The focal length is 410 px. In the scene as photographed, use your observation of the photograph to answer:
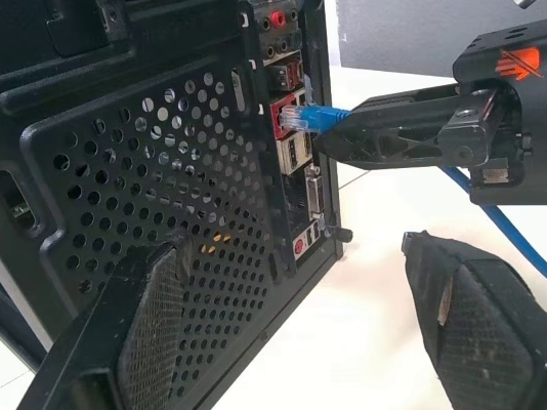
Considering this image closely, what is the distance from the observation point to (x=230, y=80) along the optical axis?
0.179 metres

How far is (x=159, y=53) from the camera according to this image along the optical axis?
148 mm

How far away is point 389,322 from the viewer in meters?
0.245

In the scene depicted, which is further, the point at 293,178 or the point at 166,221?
the point at 293,178

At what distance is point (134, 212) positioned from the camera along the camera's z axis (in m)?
0.150

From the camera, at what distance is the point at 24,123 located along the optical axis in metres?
0.115

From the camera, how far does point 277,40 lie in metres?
0.201

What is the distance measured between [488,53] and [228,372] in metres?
0.188

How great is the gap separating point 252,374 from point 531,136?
177 millimetres

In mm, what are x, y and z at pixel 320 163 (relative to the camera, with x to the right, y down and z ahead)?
(29, -26, 254)

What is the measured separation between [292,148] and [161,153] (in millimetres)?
92

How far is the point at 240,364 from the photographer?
0.734 feet

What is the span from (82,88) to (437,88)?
0.462ft

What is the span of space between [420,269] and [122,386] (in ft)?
0.227

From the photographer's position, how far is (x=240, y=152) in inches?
7.61

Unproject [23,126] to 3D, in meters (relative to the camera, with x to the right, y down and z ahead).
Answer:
(-0.072, -0.023, 0.115)

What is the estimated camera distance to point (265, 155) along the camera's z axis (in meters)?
0.209

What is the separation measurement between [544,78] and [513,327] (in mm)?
103

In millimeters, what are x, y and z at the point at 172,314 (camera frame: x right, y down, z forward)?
(-23, 25, 91)

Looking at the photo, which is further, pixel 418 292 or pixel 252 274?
pixel 252 274

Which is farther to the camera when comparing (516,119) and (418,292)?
(516,119)

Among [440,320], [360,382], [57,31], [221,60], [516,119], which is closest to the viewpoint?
[440,320]

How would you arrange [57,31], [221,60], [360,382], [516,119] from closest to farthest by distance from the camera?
1. [57,31]
2. [516,119]
3. [221,60]
4. [360,382]
